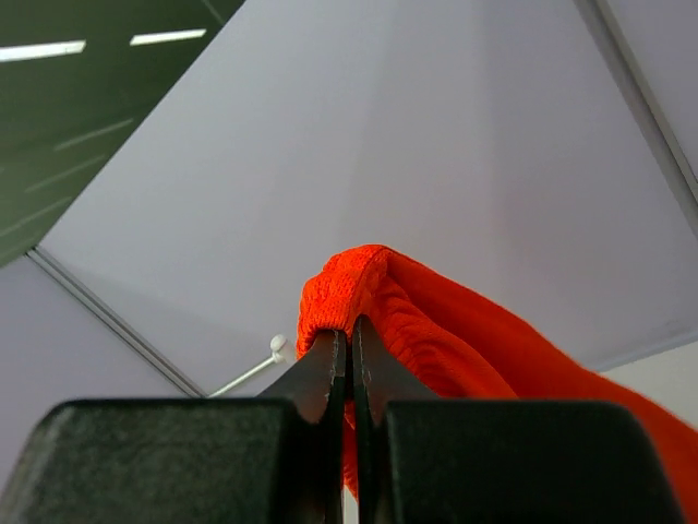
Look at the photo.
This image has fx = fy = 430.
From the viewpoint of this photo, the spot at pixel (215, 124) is 76.5 cm away.
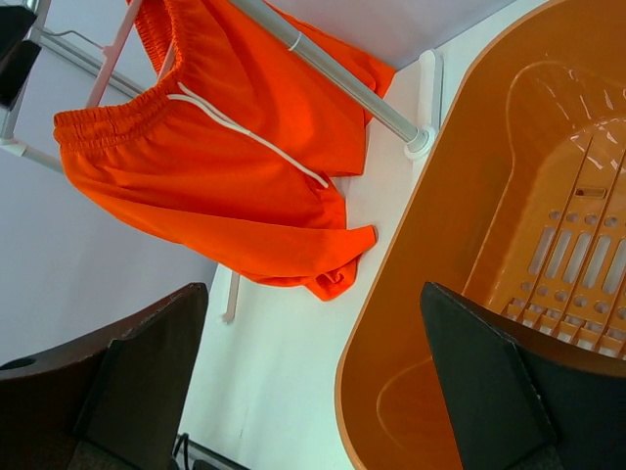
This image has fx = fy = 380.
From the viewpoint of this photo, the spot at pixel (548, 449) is 7.0 cm away.
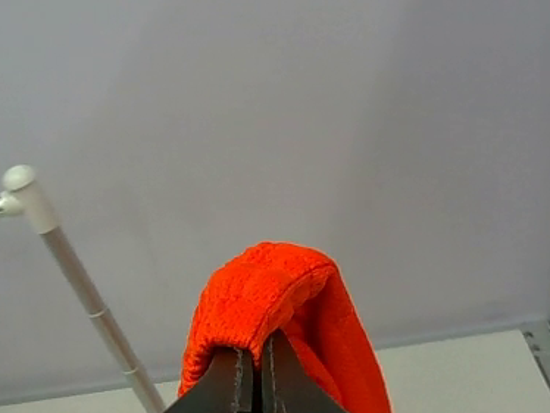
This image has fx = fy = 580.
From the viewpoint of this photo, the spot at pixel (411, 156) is 77.5 cm away.
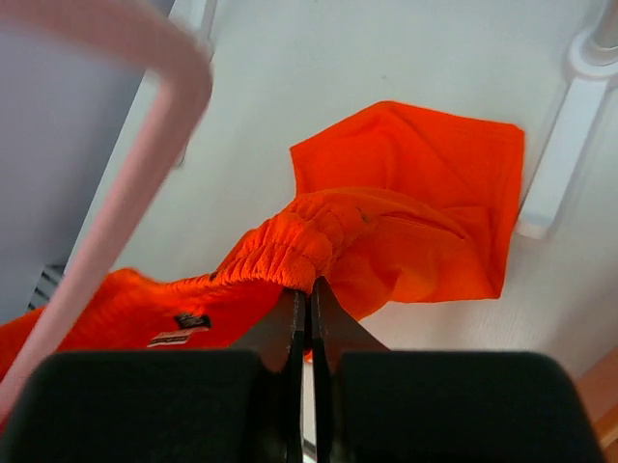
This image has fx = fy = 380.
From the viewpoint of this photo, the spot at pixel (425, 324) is 39.6 cm away.
